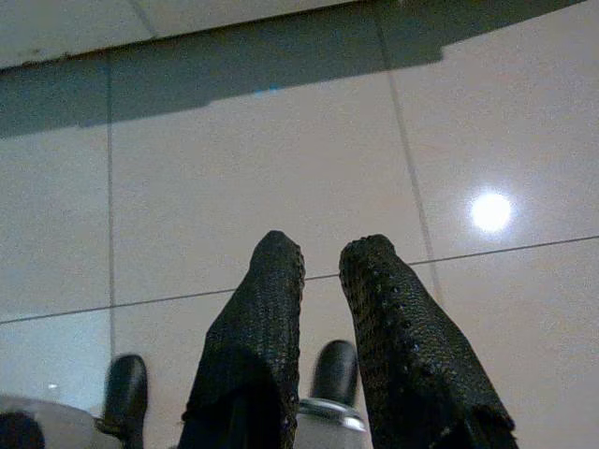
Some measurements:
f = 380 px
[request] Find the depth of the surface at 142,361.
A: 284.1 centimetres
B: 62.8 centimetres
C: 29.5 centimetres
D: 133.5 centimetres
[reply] B
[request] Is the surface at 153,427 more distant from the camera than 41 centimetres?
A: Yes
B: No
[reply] A
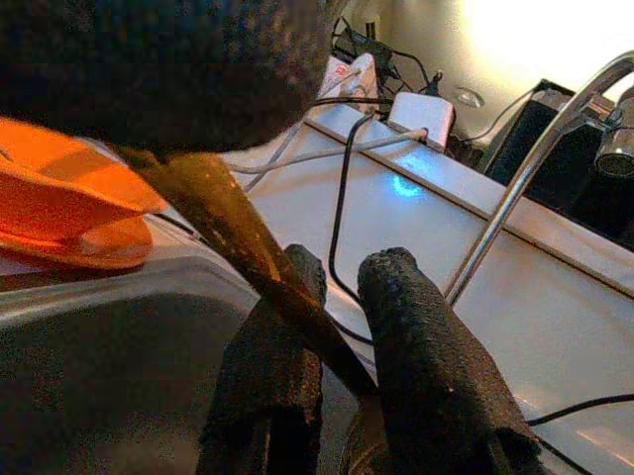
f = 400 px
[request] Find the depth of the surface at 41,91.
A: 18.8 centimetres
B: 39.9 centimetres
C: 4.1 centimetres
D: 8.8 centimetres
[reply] C
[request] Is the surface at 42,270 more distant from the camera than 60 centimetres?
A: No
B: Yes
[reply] A
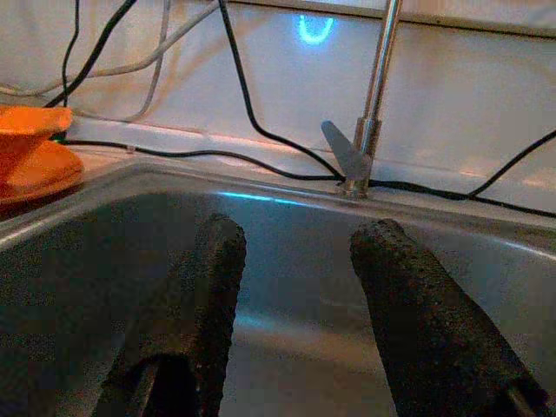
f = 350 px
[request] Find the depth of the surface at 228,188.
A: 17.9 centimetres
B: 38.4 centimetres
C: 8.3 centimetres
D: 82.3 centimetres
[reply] B
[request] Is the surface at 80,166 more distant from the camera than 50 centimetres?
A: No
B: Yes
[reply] A
